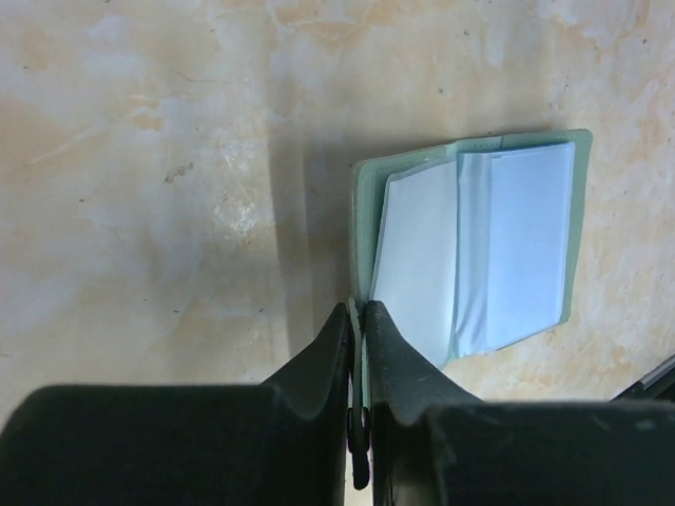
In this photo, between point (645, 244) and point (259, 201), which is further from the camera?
point (645, 244)

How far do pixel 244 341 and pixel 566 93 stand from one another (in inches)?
7.84

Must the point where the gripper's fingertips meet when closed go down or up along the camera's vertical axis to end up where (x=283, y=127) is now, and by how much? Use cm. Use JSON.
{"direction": "up", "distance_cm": 5.9}

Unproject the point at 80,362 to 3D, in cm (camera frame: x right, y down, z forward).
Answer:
(-7.0, 3.0, 12.7)

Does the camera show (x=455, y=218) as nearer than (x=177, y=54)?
No

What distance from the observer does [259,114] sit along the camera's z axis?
0.139 m

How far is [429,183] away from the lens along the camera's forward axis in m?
0.171

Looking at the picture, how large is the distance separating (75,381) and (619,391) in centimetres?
39.3

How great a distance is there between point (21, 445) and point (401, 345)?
0.080m

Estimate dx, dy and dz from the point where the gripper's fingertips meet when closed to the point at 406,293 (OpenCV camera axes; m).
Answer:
(0.019, -0.003, 0.029)

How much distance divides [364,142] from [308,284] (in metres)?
0.054

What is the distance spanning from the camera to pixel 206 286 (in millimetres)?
142

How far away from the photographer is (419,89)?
172 millimetres

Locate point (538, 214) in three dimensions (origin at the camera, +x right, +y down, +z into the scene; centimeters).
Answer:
(9.5, -1.8, 21.0)

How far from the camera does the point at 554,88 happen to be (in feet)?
0.719

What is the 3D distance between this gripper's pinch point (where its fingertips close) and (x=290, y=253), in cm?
3.1

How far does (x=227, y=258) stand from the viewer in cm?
14.4

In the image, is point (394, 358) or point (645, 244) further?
point (645, 244)

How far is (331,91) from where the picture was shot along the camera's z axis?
0.151m

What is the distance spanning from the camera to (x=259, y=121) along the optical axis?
0.459 ft

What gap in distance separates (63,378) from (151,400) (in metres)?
0.111

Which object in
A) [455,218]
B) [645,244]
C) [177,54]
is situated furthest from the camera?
[645,244]

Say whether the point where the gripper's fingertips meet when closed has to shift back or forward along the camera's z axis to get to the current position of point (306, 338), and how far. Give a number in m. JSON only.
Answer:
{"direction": "forward", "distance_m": 0.019}

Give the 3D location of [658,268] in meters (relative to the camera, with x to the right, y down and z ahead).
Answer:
(0.259, 0.012, 0.351)

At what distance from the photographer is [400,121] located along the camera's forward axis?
0.170 meters

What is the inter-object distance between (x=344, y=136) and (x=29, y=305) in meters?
0.104

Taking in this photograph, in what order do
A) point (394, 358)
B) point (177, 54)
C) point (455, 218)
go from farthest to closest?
point (455, 218), point (177, 54), point (394, 358)
